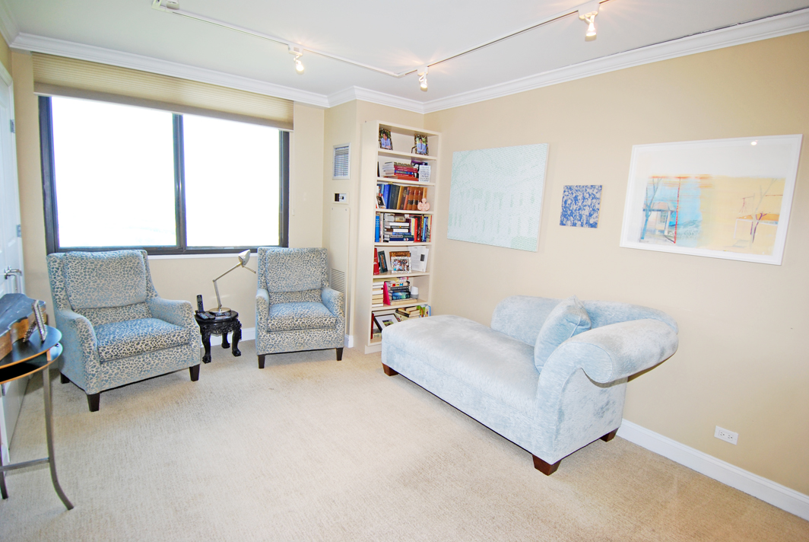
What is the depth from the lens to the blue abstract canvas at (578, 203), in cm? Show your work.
Opposite edges: (581, 185), (581, 227)
True size across the view: about 31.2 cm
Apparent size = 227 - 185 = 42 px
Focal length: about 410 px
Distance = focal length * true size / apparent size = 410 * 31.2 / 42 = 304.6 cm
